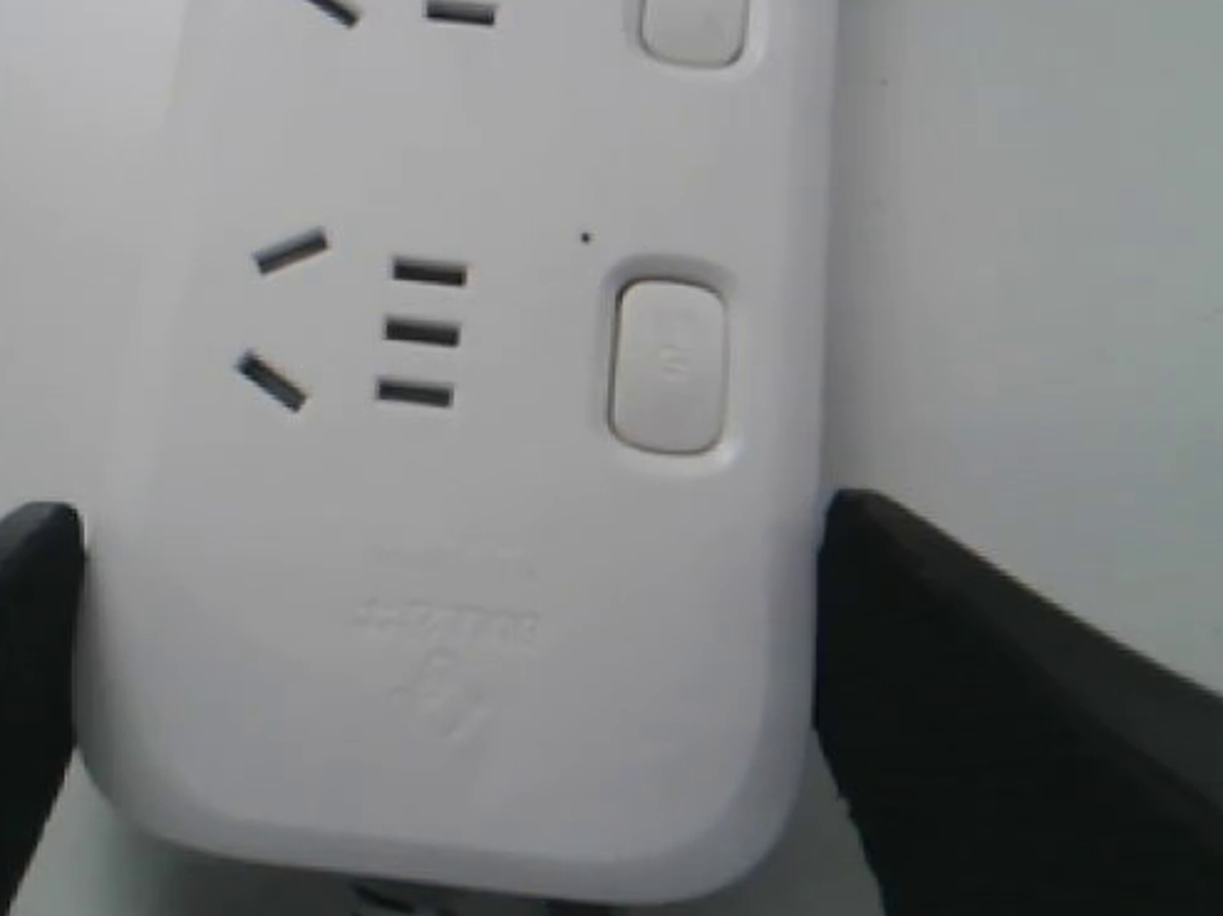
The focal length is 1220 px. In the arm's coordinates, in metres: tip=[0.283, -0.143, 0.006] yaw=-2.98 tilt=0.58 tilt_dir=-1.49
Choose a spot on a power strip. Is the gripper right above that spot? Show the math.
Power strip: at (492, 542)
Where the gripper would land: (454, 635)
Error right in the image ~ 0.002 m
Error up in the image ~ 0.009 m
Image right, in the arm's axes = (cos(yaw), sin(yaw)) = (cos(-2.98), sin(-2.98)) = (-0.987, -0.161)
Image up, in the arm's axes = (-sin(yaw), cos(yaw)) = (0.161, -0.987)
Move = error right * image right + error up * image up = 0.002 * (-0.987, -0.161) + 0.009 * (0.161, -0.987) = (-0.001, -0.009) m
New position = tip + move = (0.283, -0.143) + (-0.001, -0.009) = (0.282, -0.152) m
Length of the move = sqrt((-0.001)**2 + (-0.009)**2) = 0.009 m
Lined up (within 0.02 m)? 0.009 < 0.02, so yes
